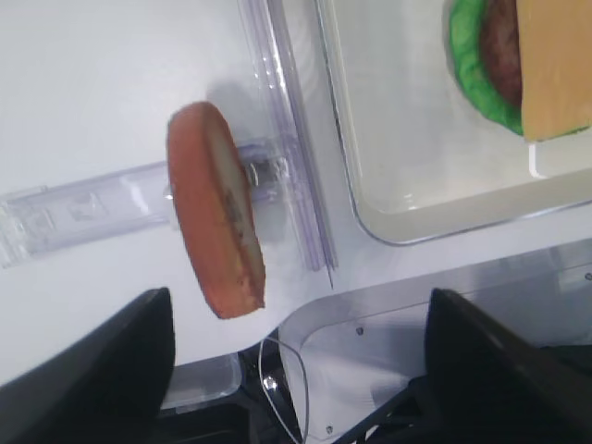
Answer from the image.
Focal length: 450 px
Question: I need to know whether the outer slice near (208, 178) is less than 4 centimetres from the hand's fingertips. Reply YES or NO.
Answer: NO.

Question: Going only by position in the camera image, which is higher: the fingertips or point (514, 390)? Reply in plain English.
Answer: In the camera image, the fingertips appear higher than point (514, 390).

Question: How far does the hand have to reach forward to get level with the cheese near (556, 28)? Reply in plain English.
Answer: Approx. 10.1 centimetres.

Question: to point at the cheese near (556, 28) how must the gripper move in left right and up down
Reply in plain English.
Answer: About 10.9 centimetres to the right and 6.8 centimetres up.

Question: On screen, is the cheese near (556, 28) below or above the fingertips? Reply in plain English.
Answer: In the picture, the cheese near (556, 28) is above the fingertips.

